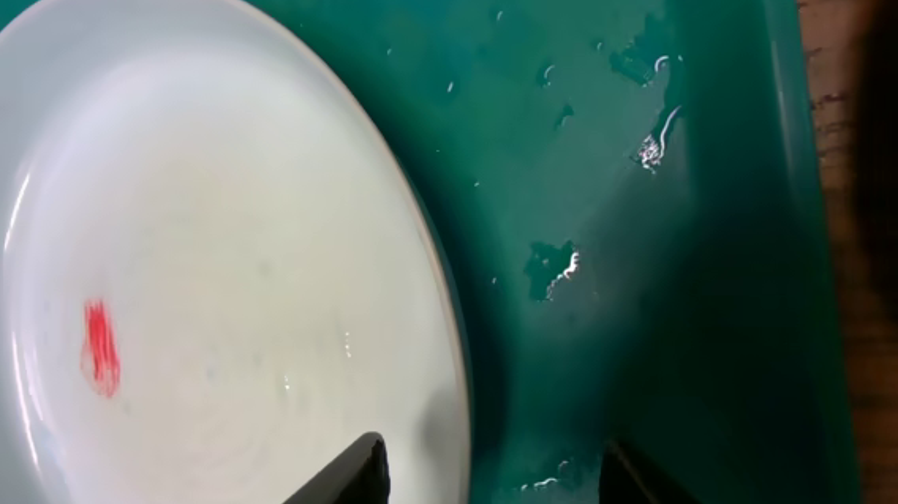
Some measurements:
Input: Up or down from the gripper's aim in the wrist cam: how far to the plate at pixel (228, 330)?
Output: In the eye-in-hand camera, the up/down gap between the gripper's aim and the plate at pixel (228, 330) is 0.4cm up.
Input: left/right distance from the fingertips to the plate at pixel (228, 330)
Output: The side-to-side move that centers the gripper on the plate at pixel (228, 330) is 6.8cm left.
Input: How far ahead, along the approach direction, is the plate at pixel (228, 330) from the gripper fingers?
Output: For the fingertips to be even with the plate at pixel (228, 330), the arm must advance 4.1cm.
